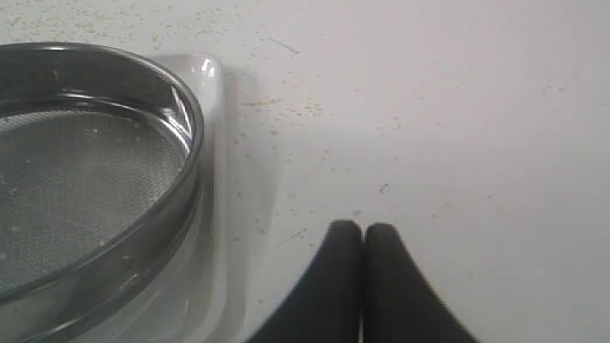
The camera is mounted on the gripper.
Which word, left or right, makes 'the sieve is not to the ___ of the gripper' true from the camera's view?
A. right
B. left
A
Suppose a hand presses on the camera-view right side of the sieve and shoves it sideways; will the sieve go away from the gripper or toward the gripper?
A. away from the gripper
B. toward the gripper
A
